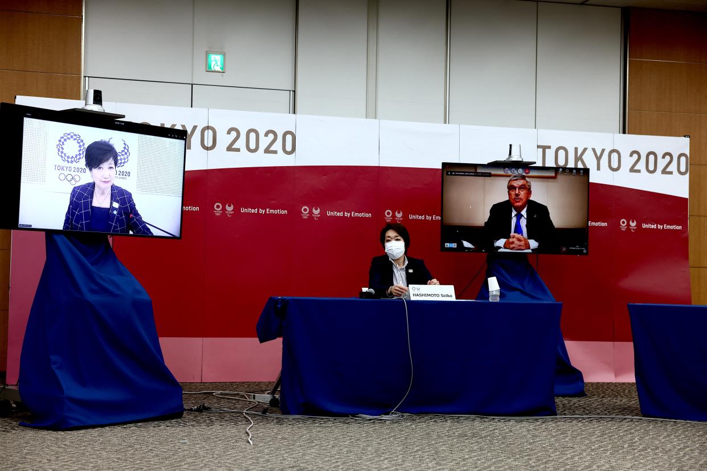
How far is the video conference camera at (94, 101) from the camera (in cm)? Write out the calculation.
Endpoints: (93, 89), (93, 110)
True size ≈ 12.8 cm
Apparent size = 110 - 89 = 21 px
Focal length ≈ 720 px
Distance = focal length * true size / apparent size = 720 * 12.8 / 21 = 438.9 cm
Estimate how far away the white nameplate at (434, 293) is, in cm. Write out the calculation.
Endpoints: (408, 292), (455, 292)
True size ≈ 26.6 cm
Apparent size = 455 - 408 = 47 px
Distance = focal length * true size / apparent size = 720 * 26.6 / 47 = 407.5 cm
